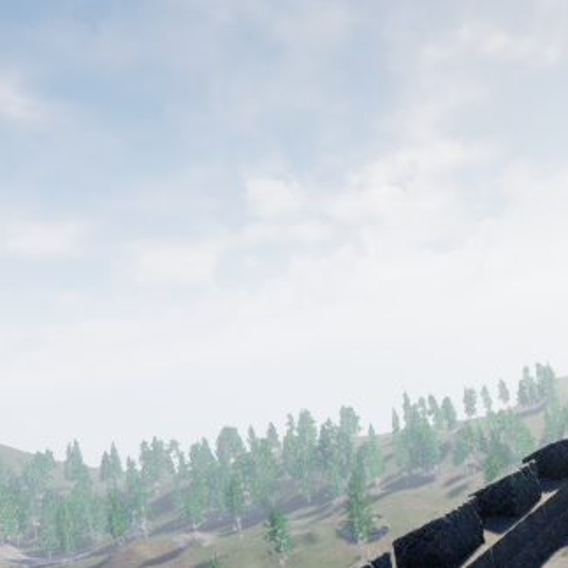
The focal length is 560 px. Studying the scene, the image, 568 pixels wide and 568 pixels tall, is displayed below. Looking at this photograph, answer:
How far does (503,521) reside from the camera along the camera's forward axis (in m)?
10.9

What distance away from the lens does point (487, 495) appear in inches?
453

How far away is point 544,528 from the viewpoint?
11239 millimetres

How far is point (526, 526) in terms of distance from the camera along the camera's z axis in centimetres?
1072

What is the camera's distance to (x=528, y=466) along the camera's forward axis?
460 inches

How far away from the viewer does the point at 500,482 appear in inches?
444

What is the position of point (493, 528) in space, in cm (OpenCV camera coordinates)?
(434, 514, 1058)

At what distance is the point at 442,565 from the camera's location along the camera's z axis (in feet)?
30.1

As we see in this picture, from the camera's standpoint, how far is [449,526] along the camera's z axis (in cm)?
932

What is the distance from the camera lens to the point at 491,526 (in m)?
10.7
